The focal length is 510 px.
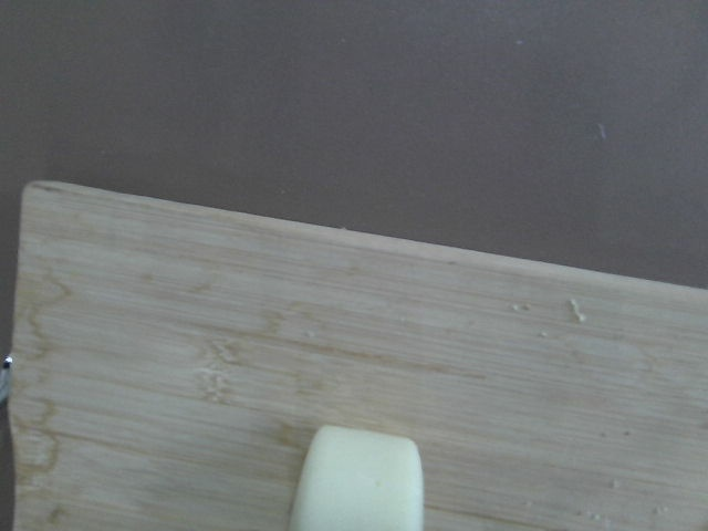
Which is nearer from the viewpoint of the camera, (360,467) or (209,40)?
(360,467)

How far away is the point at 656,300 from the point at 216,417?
5.95 inches

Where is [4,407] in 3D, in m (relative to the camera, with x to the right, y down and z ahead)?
(-0.133, 0.055, 0.193)

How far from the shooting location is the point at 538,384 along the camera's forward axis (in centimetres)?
16.9

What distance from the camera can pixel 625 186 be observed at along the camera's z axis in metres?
0.18

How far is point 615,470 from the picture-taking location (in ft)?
0.56

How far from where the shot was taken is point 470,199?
179 mm

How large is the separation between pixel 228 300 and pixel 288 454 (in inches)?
2.25

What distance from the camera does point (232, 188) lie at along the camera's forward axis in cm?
18.3

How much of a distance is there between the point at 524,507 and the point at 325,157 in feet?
0.46

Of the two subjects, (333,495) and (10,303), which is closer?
(333,495)

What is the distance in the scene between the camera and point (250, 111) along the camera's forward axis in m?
0.18

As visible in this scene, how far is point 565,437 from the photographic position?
0.560 ft

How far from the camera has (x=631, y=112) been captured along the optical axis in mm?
174

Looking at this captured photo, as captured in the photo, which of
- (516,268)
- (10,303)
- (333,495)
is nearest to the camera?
(333,495)

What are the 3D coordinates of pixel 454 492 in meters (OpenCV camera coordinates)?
(0.034, 0.079, 0.175)

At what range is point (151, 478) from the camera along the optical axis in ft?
0.59

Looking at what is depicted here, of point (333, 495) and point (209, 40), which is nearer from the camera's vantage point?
point (333, 495)

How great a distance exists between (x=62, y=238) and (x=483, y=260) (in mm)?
141

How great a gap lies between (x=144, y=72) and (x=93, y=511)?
159 millimetres

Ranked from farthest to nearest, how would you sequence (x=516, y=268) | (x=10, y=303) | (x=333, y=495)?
(x=10, y=303) → (x=516, y=268) → (x=333, y=495)

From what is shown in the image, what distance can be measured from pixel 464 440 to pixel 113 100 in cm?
17.1

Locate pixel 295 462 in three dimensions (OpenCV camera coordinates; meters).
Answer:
(-0.021, 0.069, 0.177)
